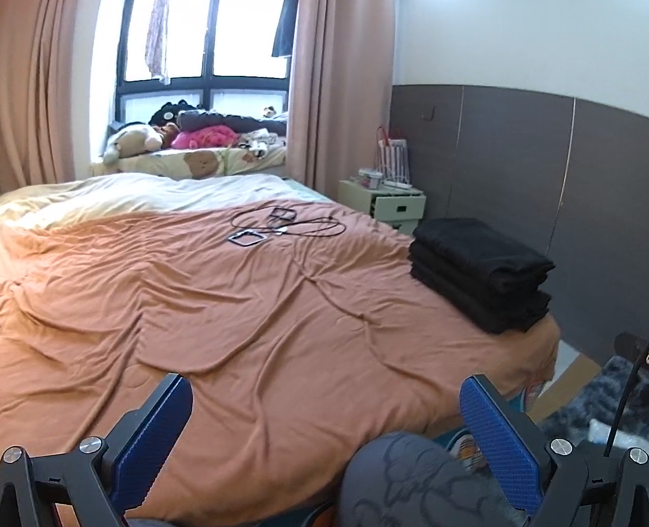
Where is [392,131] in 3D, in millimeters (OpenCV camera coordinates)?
(472, -925, 2090)

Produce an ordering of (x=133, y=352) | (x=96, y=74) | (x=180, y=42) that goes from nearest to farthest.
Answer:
(x=133, y=352) < (x=96, y=74) < (x=180, y=42)

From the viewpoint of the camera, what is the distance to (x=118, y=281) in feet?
2.043

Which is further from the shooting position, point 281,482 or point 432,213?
point 432,213

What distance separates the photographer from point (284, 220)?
1.034m

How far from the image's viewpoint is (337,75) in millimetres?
1737

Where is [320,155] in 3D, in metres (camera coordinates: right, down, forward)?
(-0.025, -0.660, 1.891)

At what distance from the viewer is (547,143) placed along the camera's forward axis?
46.02 inches

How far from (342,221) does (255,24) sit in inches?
88.91

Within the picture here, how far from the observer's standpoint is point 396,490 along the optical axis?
9.58 inches

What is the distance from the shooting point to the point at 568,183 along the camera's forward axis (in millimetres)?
1115

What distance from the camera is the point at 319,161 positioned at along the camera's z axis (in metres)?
1.912

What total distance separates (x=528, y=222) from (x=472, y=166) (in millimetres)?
454

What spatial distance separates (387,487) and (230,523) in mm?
176

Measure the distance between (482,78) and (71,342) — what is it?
2.010m

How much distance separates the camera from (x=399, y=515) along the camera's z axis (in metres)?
0.220

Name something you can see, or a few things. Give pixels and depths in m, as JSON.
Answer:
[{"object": "small pale nightstand", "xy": [384, 203], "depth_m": 1.804}, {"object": "bed", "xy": [192, 316], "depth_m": 0.552}, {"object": "folded black pants", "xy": [482, 273], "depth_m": 0.565}]

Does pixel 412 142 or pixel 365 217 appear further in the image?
pixel 412 142
